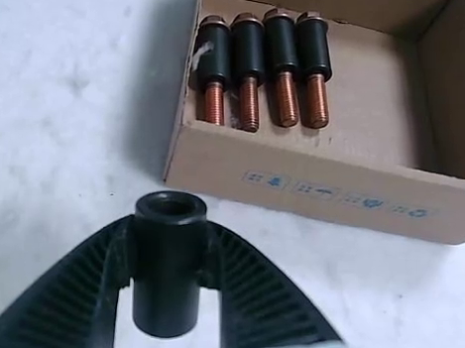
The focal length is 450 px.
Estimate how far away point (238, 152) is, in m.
0.177
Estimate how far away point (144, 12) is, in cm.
27.0
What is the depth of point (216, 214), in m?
0.208
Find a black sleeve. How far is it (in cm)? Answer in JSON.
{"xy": [167, 273], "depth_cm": 12.3}
